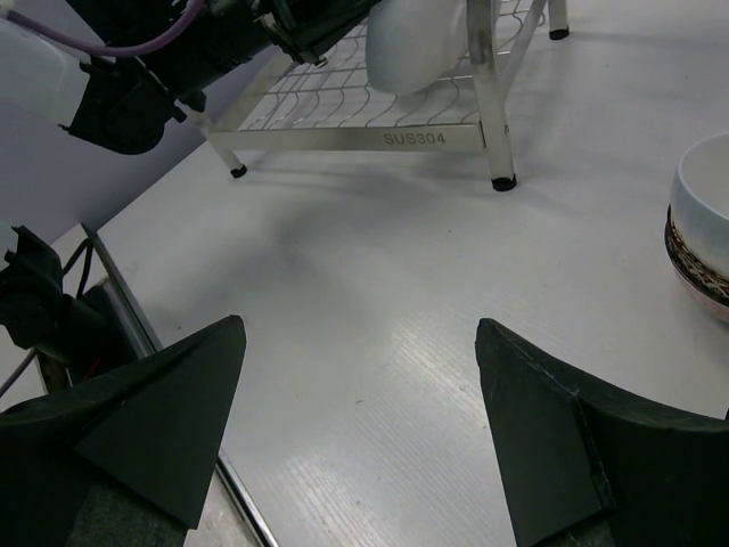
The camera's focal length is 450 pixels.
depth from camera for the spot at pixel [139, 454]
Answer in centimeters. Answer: about 8.4 cm
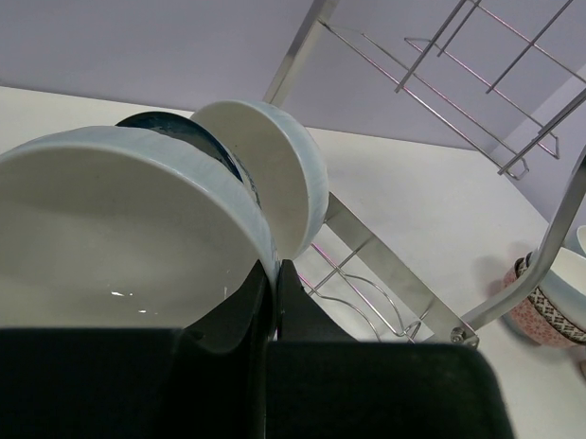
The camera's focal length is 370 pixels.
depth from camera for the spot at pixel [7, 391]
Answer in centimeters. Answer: about 3.1 cm
